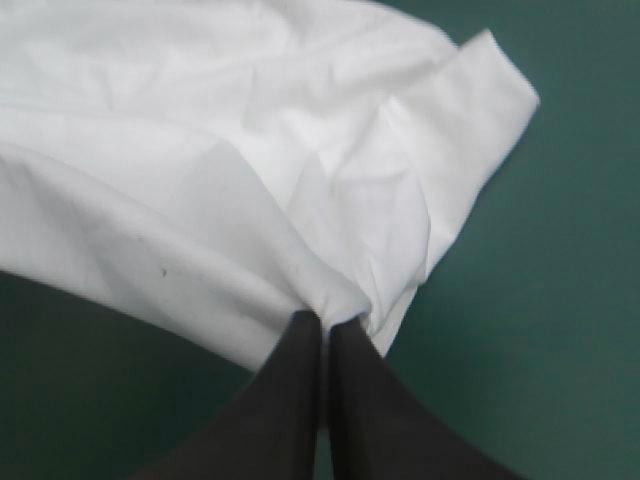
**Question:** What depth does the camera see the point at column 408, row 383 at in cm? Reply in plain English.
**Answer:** About 25.7 cm.

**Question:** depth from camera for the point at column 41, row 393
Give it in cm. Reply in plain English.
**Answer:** 29.7 cm from the camera.

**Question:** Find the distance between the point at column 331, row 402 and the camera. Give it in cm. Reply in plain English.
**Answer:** It's about 10.0 cm away.

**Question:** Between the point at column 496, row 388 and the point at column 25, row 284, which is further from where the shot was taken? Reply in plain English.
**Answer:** The point at column 25, row 284, by depth.

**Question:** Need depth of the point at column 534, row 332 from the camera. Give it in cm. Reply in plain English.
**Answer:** Estimated at 24.7 cm.

